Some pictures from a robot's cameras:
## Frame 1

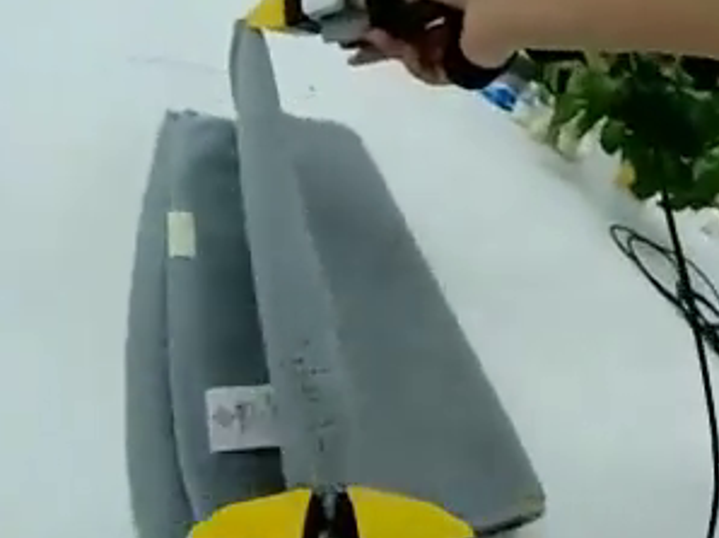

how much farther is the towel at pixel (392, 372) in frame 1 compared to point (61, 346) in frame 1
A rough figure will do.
66 millimeters
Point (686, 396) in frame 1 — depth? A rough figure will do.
428 millimeters
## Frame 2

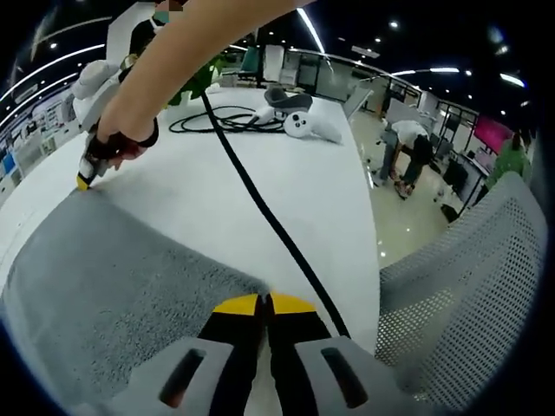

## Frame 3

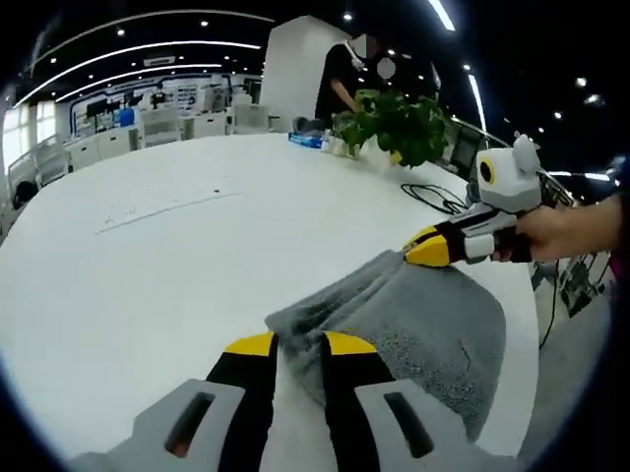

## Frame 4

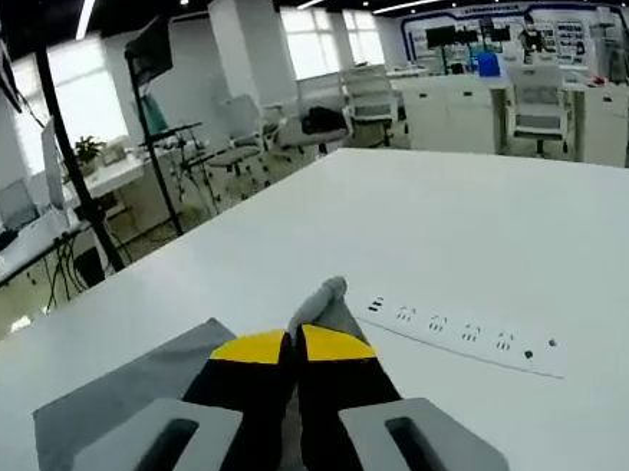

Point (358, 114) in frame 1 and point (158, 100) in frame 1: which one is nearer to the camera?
point (158, 100) in frame 1
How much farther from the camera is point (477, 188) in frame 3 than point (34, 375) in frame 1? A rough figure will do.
417 millimeters
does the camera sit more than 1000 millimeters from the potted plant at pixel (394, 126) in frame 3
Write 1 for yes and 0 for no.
0
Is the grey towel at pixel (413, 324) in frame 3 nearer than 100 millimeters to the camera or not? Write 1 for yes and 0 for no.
0
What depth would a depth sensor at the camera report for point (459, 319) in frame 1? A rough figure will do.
351 millimeters
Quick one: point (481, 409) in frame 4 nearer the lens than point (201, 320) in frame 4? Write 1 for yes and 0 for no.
1
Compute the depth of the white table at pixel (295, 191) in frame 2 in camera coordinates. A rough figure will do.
233 millimeters
